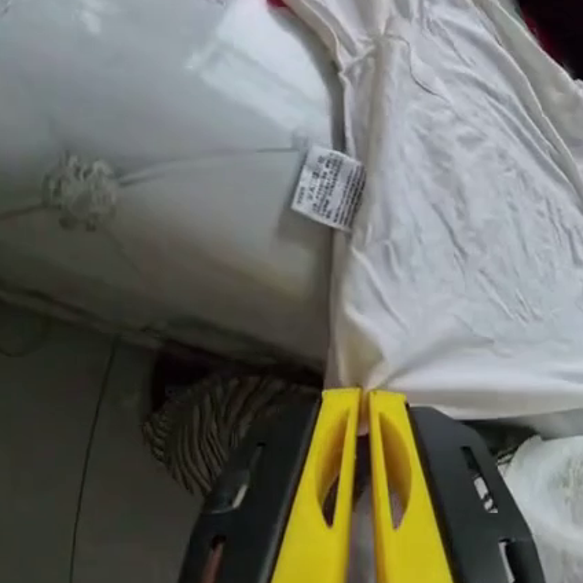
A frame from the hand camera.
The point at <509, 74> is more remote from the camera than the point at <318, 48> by 16.0 centimetres.
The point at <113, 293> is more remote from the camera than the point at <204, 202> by 4.2 centimetres.
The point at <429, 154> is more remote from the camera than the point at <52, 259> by 7.3 centimetres.
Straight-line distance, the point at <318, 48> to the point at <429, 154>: 11.8 centimetres.
